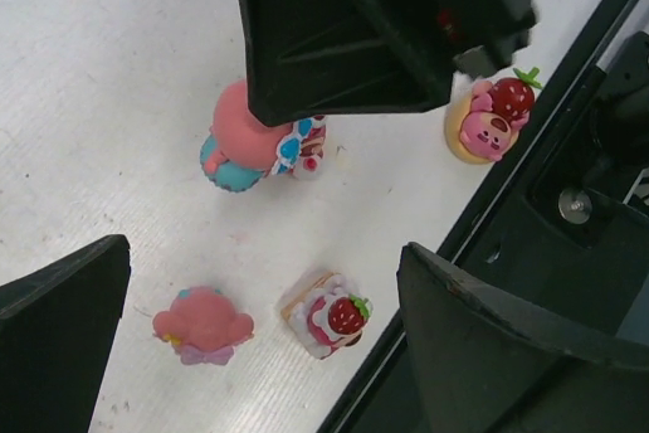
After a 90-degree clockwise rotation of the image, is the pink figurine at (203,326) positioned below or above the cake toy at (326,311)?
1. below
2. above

2. above

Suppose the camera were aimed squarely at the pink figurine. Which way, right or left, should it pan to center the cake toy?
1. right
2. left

1. right

